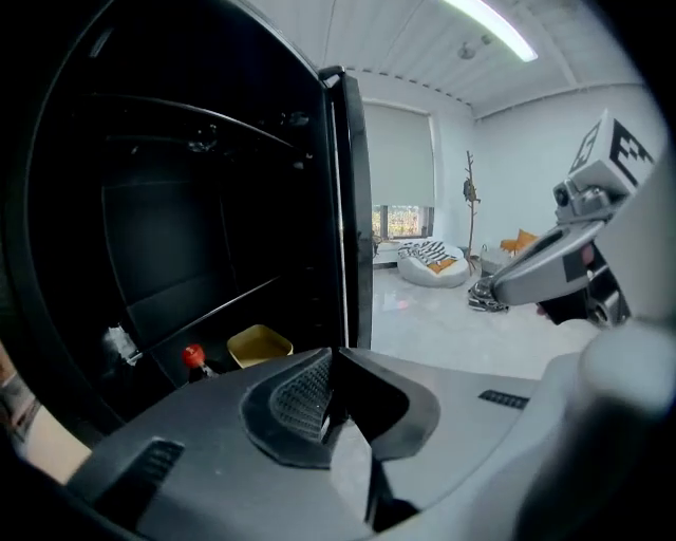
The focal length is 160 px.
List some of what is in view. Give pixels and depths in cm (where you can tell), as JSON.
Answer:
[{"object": "red-capped cola bottle", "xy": [192, 358]}, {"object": "yellow container", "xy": [259, 343], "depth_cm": 35.7}]

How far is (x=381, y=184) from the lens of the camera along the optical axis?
6.794ft

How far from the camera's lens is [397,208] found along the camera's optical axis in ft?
7.69

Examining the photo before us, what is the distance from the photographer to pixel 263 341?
14.37 inches

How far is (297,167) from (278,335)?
0.36m

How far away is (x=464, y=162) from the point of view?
6.270ft

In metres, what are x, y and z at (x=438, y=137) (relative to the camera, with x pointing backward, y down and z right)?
(-1.834, -2.084, 1.589)

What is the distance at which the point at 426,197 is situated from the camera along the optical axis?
2.25 m

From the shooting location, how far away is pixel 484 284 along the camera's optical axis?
1.16m

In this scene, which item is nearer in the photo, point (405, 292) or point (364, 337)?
point (364, 337)

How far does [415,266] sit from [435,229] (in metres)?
1.26

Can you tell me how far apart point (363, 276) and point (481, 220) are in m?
2.81

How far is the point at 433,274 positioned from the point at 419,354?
3.633 feet

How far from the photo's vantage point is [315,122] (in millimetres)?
213

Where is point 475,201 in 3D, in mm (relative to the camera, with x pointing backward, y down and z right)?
(-1820, -1017, 2039)

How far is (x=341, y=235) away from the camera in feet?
0.89

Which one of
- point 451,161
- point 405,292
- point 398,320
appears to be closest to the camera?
point 398,320

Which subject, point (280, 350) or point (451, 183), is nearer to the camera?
point (280, 350)
